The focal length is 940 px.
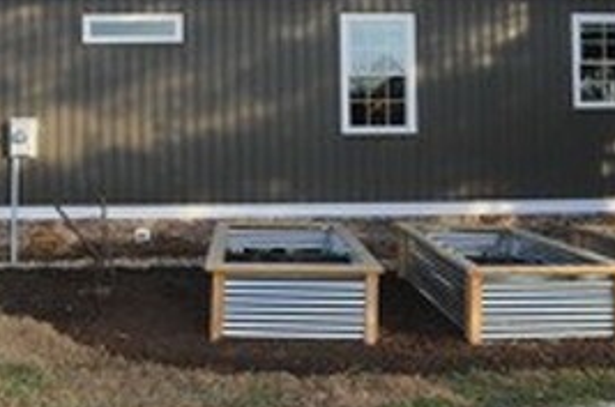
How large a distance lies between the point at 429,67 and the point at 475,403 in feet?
19.6

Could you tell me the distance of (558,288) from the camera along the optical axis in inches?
271

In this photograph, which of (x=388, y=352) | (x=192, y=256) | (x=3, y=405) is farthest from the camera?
(x=192, y=256)

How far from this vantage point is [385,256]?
10.4m

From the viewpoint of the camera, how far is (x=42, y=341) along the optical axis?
257 inches

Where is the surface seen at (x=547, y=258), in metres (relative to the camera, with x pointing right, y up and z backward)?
(1.92, -0.43, -7.92)

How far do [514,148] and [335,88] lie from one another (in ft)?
7.16

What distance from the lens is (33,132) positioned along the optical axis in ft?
32.0

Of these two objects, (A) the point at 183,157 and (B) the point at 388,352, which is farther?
(A) the point at 183,157

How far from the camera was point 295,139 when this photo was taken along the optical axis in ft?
35.0

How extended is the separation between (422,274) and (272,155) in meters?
2.71

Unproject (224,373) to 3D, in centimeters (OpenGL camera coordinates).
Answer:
(-52, -104, -593)

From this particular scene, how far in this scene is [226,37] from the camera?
10.5m

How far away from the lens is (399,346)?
6650 millimetres

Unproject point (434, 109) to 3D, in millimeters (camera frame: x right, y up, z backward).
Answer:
(1435, 1092, -10888)

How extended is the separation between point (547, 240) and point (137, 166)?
4.55 m

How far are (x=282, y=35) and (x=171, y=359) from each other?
17.4 feet

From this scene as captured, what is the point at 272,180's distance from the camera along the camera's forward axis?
10.7 metres

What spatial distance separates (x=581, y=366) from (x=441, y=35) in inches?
215

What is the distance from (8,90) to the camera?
1027 cm

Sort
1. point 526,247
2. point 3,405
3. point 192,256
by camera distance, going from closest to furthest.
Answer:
point 3,405 < point 526,247 < point 192,256

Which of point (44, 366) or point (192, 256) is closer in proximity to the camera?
point (44, 366)
